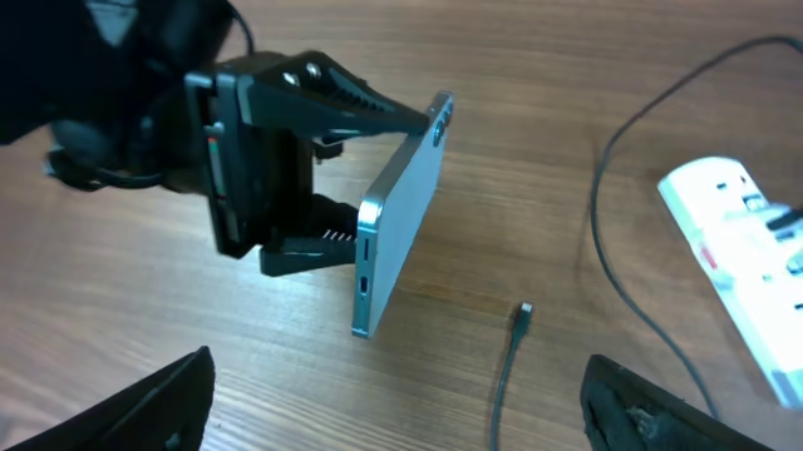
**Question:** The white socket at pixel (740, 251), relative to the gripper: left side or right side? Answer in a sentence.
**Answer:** Relative to the end effector, the white socket at pixel (740, 251) falls on the right.

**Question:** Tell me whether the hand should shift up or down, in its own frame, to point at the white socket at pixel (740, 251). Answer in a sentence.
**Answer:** In gripper coordinates, pointing straight at the white socket at pixel (740, 251) requires the gripper to move down.

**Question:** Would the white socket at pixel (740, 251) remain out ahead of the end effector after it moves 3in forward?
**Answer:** Yep

